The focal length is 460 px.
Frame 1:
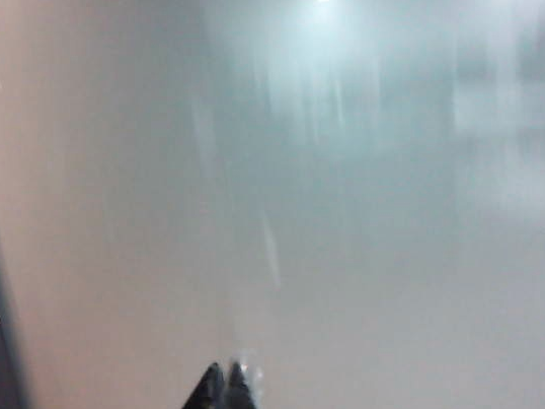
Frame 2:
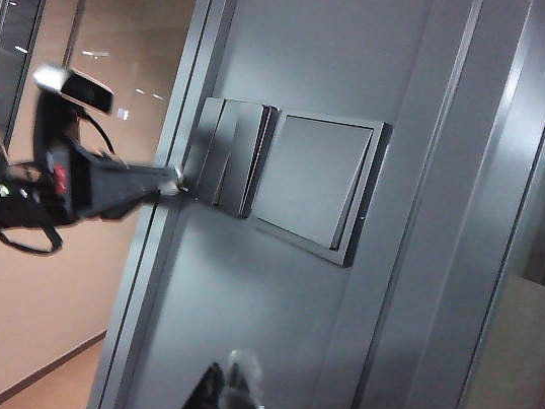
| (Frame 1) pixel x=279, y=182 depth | 35.7 centimeters |
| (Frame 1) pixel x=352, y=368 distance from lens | 39.8 centimeters |
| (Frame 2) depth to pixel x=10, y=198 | 38.2 centimeters |
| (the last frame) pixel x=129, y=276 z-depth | 48.9 centimeters |
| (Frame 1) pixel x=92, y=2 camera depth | 32.3 centimeters |
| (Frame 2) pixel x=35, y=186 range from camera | 36.7 centimeters |
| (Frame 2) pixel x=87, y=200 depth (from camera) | 38.0 centimeters |
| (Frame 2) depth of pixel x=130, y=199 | 39.3 centimeters |
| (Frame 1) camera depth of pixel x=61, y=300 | 37.3 centimeters |
